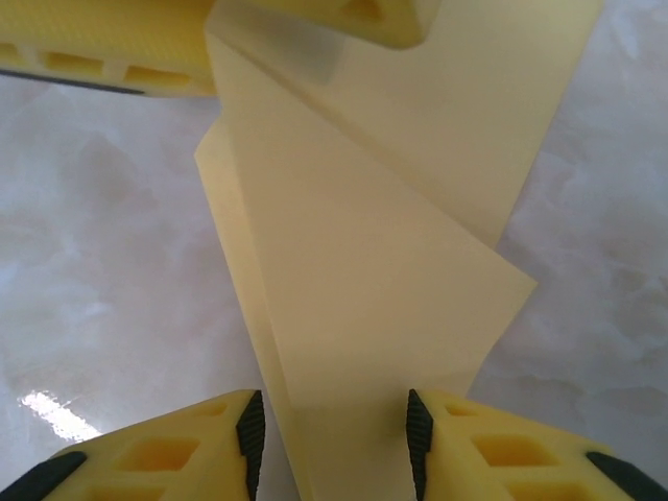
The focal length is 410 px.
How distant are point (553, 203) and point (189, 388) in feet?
0.405

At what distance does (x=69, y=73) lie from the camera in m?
0.065

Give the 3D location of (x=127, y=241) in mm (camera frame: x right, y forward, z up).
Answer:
(-63, 125, 4)

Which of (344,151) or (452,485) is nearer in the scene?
(452,485)

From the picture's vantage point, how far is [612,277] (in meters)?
0.124

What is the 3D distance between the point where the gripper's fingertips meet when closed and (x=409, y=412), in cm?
1.6

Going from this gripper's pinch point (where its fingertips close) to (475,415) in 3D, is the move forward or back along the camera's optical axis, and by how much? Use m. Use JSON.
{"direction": "back", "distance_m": 0.018}

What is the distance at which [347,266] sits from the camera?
120 millimetres

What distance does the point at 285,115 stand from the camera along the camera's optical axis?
0.128 meters

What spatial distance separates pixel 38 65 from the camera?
0.062 m

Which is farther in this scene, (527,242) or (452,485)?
(527,242)

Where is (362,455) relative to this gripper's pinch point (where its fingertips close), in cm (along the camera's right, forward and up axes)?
(0.7, 1.6, -1.8)

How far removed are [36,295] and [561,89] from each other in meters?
0.179

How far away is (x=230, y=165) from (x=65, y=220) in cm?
5.4

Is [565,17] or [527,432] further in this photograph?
[565,17]

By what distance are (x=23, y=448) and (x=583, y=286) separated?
6.60 inches

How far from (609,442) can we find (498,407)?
3.2cm

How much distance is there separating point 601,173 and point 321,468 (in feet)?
0.406

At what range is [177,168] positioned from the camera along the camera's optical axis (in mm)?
129

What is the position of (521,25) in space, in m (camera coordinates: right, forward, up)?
(0.064, 0.139, 0.078)

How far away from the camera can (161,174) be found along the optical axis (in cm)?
12.9

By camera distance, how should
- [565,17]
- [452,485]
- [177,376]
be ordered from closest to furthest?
[452,485] < [177,376] < [565,17]

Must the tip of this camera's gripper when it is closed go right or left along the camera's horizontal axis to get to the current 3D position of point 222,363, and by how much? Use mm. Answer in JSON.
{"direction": "left", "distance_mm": 33}

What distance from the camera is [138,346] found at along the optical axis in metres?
0.118

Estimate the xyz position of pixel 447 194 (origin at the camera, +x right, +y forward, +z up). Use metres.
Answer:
(0.035, 0.127, 0.019)

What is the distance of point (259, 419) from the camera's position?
3.55 inches

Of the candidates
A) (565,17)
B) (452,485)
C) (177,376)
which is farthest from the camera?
(565,17)
